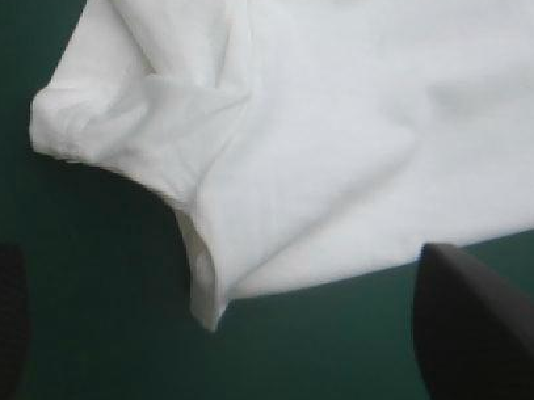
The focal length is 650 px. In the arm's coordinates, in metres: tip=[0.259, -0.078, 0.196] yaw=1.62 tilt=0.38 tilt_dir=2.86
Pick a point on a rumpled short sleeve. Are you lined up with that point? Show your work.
Rumpled short sleeve: pixel (135, 117)
Spot straight below the gripper: (193, 222)
Gap right in the image: about -0.016 m
Gap up in the image: about 0.033 m
Image right, in the arm's axes = (cos(yaw), sin(yaw)) = (cos(1.62), sin(1.62)) = (-0.049, 0.999)
Image up, in the arm's axes = (-sin(yaw), cos(yaw)) = (-0.999, -0.049)
Move = gap right * image right + gap up * image up = -0.016 * (-0.049, 0.999) + 0.033 * (-0.999, -0.049) = (-0.032, -0.018) m
Goal = tip + move = (0.259, -0.078) + (-0.032, -0.018) = (0.227, -0.096) m
Distance to move = sqrt((-0.032)^2 + (-0.018)^2) = 0.037 m
Lined up (within 0.02 m)? 0.037 >= 0.02, so no
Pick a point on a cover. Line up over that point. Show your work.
Cover: pixel (160, 131)
Spot straight below the gripper: (193, 222)
Gap right in the image: about -0.009 m
Gap up in the image: about 0.027 m
Image right, in the arm's axes = (cos(yaw), sin(yaw)) = (cos(1.62), sin(1.62)) = (-0.049, 0.999)
Image up, in the arm's axes = (-sin(yaw), cos(yaw)) = (-0.999, -0.049)
Move = gap right * image right + gap up * image up = -0.009 * (-0.049, 0.999) + 0.027 * (-0.999, -0.049) = (-0.027, -0.010) m
Goal = tip + move = (0.259, -0.078) + (-0.027, -0.010) = (0.232, -0.088) m
Distance to move = sqrt((-0.027)^2 + (-0.010)^2) = 0.029 m
Already lined up (within 0.02 m)? 0.029 >= 0.02, so no
